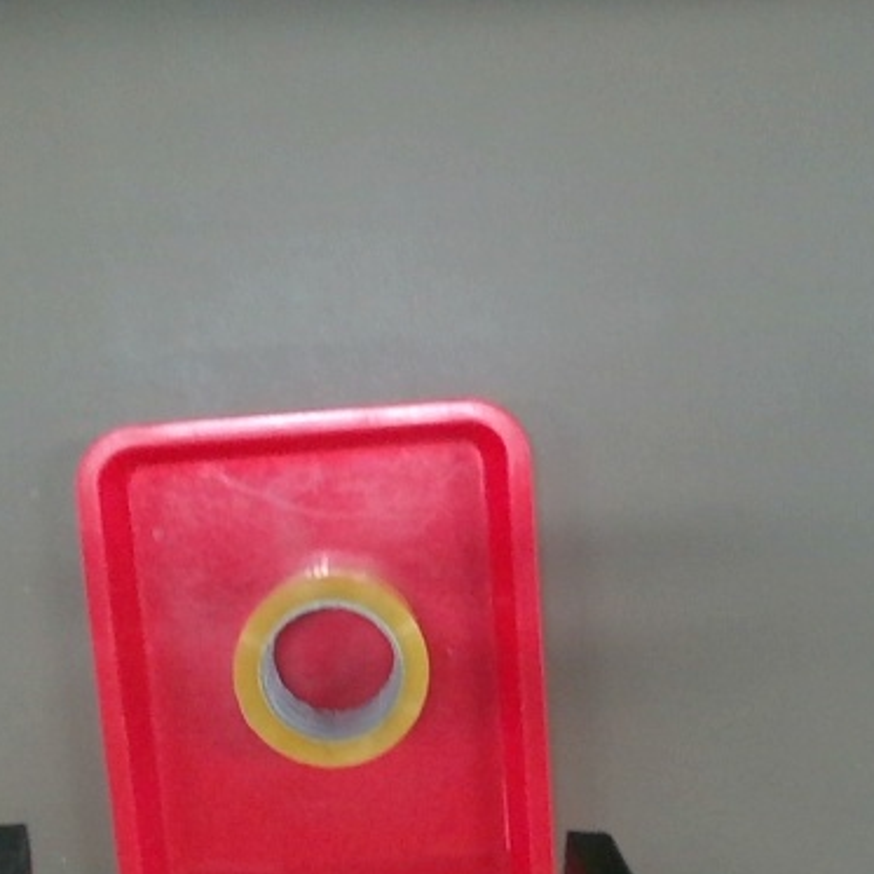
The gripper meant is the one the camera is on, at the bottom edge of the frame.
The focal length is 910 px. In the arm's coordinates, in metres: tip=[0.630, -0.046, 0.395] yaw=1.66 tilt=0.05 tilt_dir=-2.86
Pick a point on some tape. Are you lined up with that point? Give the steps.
Tape: pixel (331, 753)
Spot straight below the gripper: (348, 587)
Error right in the picture ≈ -0.011 m
Error up in the picture ≈ -0.095 m
Picture right, in the arm's axes = (cos(yaw), sin(yaw)) = (cos(1.66), sin(1.66)) = (-0.089, 0.996)
Picture up, in the arm's axes = (-sin(yaw), cos(yaw)) = (-0.996, -0.089)
Move = error right × picture right + error up × picture up = -0.011 × (-0.089, 0.996) + (-0.095) × (-0.996, -0.089) = (0.096, -0.003) m
Goal = tip + move = (0.630, -0.046) + (0.096, -0.003) = (0.726, -0.049) m
Length of the move = √(0.096² + (-0.003)²) = 0.096 m
Lined up (within 0.02 m)? 0.096 ≥ 0.02, so no
